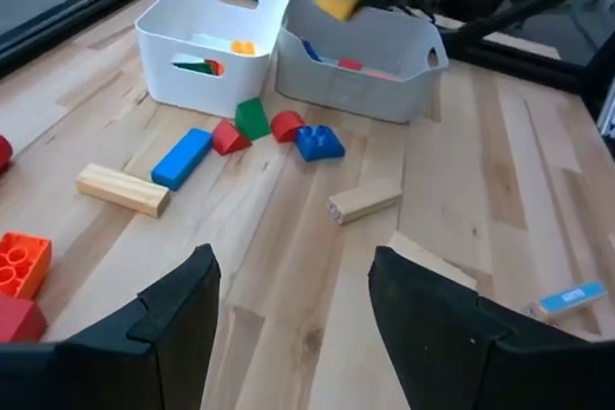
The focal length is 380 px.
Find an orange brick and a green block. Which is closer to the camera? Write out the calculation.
Orange brick: pixel (13, 269), depth ≈ 25.3 cm
Green block: pixel (252, 124), depth ≈ 40.7 cm
Comparison: 25.3 < 40.7
Closer to the camera: orange brick
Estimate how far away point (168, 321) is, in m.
0.064
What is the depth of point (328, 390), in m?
0.252
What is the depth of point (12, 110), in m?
0.390
